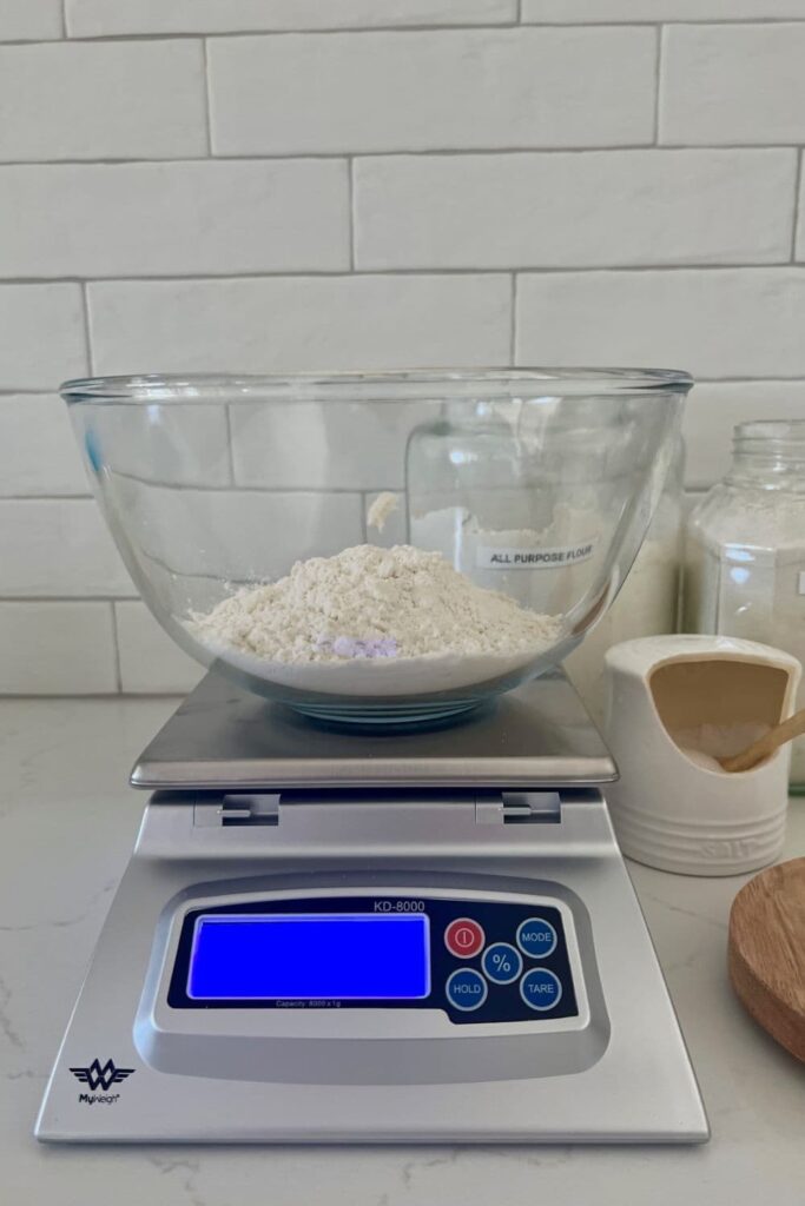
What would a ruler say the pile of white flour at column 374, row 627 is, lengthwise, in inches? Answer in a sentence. The longest side of the pile of white flour at column 374, row 627 is approximately 5.4 inches.
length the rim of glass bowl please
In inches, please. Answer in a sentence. In real life, the rim of glass bowl is about 8.9 inches long.
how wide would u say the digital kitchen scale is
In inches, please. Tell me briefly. The digital kitchen scale is roughly 7.2 inches across.
